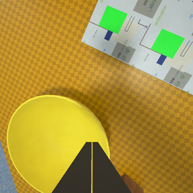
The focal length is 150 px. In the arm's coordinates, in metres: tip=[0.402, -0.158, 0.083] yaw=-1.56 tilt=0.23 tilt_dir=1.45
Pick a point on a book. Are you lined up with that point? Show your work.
Book: at (159, 38)
Spot straight below the gripper: (110, 104)
Offset right in the image ≈ 0.078 m
Offset up in the image ≈ 0.115 m
Image right, in the arm's axes = (cos(yaw), sin(yaw)) = (cos(-1.56), sin(-1.56)) = (0.011, -1.000)
Image up, in the arm's axes = (-sin(yaw), cos(yaw)) = (1.000, 0.011)
Move = offset right × image right + offset up × image up = 0.078 × (0.011, -1.000) + 0.115 × (1.000, 0.011) = (0.116, -0.077) m
Goal = tip + move = (0.402, -0.158) + (0.116, -0.077) = (0.518, -0.235) m
Distance to move = √(0.116² + (-0.077)²) = 0.139 m
Lined up (within 0.02 m)? 0.139 ≥ 0.02, so no
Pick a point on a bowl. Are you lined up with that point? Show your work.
Bowl: at (51, 138)
Spot straight below the gripper: (110, 104)
Offset right in the image ≈ -0.131 m
Offset up in the image ≈ -0.086 m
Image right, in the arm's axes = (cos(yaw), sin(yaw)) = (cos(-1.56), sin(-1.56)) = (0.011, -1.000)
Image up, in the arm's axes = (-sin(yaw), cos(yaw)) = (1.000, 0.011)
Move = offset right × image right + offset up × image up = -0.131 × (0.011, -1.000) + (-0.086) × (1.000, 0.011) = (-0.087, 0.130) m
Goal = tip + move = (0.402, -0.158) + (-0.087, 0.130) = (0.315, -0.028) m
Distance to move = √((-0.087)² + 0.130²) = 0.156 m
Lined up (within 0.02 m)? 0.156 ≥ 0.02, so no
